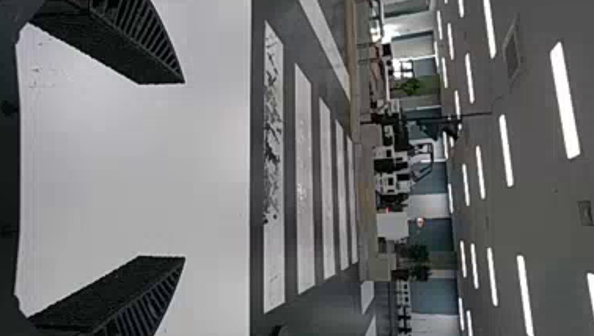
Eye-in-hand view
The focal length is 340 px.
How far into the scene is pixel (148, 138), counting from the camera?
40.0 cm
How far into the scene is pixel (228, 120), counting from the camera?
57.9 cm
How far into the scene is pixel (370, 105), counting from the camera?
871.0 cm
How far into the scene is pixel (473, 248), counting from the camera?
940.6 cm
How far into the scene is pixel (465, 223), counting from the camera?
1047.6 cm
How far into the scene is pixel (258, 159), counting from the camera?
246.1 cm
